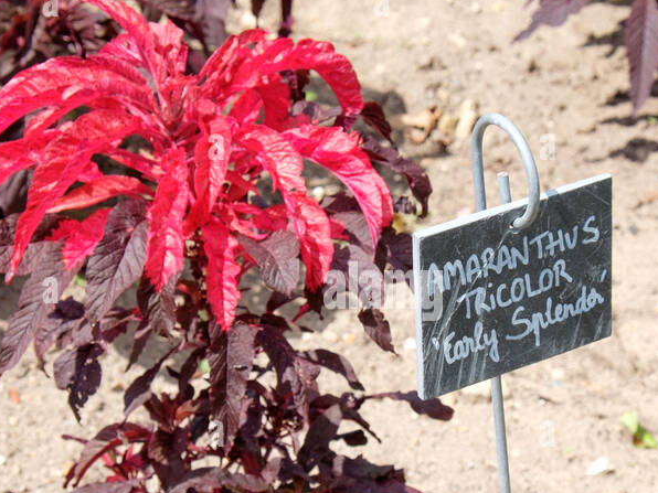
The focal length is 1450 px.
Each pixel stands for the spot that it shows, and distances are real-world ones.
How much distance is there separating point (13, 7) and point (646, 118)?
2.13 meters

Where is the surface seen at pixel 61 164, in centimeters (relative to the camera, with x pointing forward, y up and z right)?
(221, 12, -40)

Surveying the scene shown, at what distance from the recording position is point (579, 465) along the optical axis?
3551mm

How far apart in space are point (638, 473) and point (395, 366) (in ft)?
2.30

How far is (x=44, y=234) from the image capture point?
2.44 metres

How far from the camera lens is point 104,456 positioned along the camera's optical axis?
303cm

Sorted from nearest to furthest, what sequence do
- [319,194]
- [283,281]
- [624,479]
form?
[283,281] < [624,479] < [319,194]

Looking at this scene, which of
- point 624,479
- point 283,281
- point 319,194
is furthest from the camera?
point 319,194

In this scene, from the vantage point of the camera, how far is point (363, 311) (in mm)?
2310

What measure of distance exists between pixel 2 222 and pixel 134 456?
1.77 feet

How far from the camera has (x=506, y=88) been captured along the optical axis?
470cm

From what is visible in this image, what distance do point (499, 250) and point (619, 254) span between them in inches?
76.5

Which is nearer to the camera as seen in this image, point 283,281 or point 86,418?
point 283,281

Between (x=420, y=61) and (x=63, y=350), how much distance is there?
2.52 m

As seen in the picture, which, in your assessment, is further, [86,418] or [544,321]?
[86,418]

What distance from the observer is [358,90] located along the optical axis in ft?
7.99

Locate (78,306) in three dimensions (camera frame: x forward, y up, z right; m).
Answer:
(2.51, -0.10, -0.43)

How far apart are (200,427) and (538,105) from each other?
2.44 m

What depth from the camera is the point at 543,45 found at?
4907mm

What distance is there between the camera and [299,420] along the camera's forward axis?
265cm

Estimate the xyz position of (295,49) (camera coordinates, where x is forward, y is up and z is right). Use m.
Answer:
(2.35, 0.31, -0.05)

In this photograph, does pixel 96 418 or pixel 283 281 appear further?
pixel 96 418

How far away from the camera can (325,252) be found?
222cm
